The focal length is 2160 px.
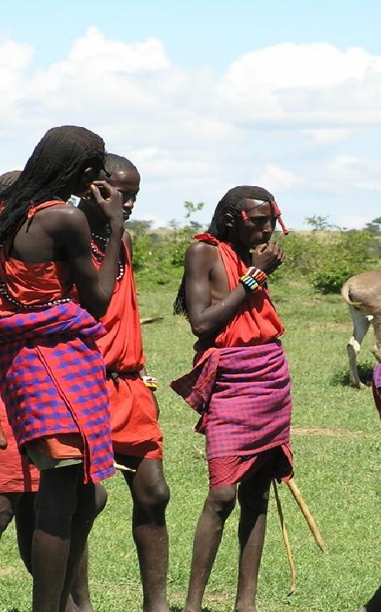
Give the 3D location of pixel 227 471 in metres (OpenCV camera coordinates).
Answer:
(0.16, 0.70, 9.09)

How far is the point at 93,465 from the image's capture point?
7198 millimetres

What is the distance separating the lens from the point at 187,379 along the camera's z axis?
9.47 meters

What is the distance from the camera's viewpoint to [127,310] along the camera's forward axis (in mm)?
8865

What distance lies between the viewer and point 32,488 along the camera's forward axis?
874cm

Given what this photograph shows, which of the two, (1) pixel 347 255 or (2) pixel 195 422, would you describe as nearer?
(2) pixel 195 422

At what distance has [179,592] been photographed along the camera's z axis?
10.2m

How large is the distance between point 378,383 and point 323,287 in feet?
98.3

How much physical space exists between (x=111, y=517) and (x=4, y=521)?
14.6 feet

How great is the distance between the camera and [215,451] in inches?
361

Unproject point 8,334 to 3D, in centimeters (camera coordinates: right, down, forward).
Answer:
(-61, 10, 724)

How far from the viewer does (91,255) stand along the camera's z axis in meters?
7.27

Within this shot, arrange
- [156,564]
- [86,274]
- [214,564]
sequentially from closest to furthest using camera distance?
1. [86,274]
2. [156,564]
3. [214,564]

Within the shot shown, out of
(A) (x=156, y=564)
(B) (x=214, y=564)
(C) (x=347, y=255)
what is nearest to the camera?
(A) (x=156, y=564)

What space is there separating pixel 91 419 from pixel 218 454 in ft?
6.47

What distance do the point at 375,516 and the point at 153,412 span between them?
440cm

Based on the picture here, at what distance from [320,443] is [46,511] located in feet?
35.1

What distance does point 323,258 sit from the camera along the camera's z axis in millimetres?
43416

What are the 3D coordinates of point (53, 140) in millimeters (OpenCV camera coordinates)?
(-468, -565, 7375)

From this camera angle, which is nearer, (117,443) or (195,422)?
(117,443)

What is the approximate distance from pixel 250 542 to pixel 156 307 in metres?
26.7

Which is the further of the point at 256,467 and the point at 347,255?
the point at 347,255

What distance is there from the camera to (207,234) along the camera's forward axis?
9.62 metres
